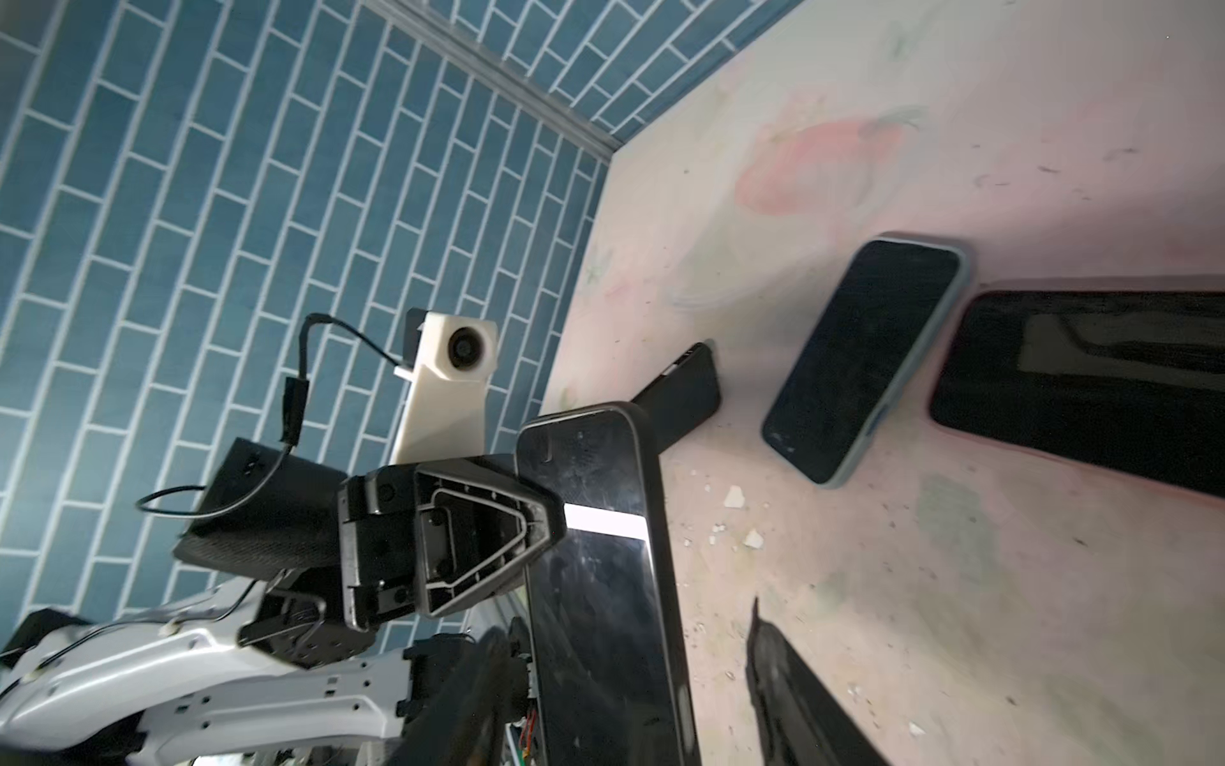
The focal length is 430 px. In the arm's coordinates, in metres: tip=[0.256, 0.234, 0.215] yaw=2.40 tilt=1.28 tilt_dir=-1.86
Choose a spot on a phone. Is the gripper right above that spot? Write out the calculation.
Phone: pixel (903, 280)
Spot straight below the gripper: (993, 670)
Gap right in the image: about 0.037 m, after correcting for the viewing angle (in raw pixels, the point is left of the landing spot)
Gap up in the image: about 0.189 m
Image right, in the arm's axes = (cos(yaw), sin(yaw)) = (cos(2.40), sin(2.40)) = (-0.737, 0.675)
Image up, in the arm's axes = (-sin(yaw), cos(yaw)) = (-0.675, -0.737)
Move = gap right * image right + gap up * image up = 0.037 * (-0.737, 0.675) + 0.189 * (-0.675, -0.737) = (-0.155, -0.114) m
Target = tip + move = (0.256, 0.234) + (-0.155, -0.114) = (0.101, 0.120) m
Distance to move = sqrt((-0.155)^2 + (-0.114)^2) = 0.192 m
Lined up (within 0.02 m)? 0.192 >= 0.02, so no
